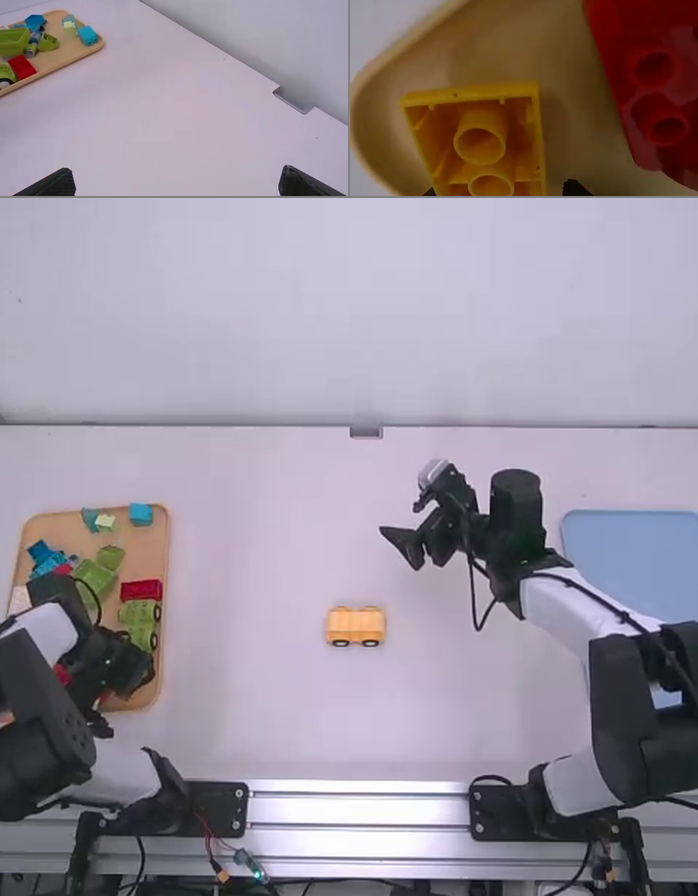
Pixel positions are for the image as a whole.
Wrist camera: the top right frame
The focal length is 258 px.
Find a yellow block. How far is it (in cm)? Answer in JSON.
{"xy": [506, 172], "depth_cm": 6.8}
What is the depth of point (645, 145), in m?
0.061
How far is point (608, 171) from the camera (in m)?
0.091
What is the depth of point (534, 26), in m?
0.068
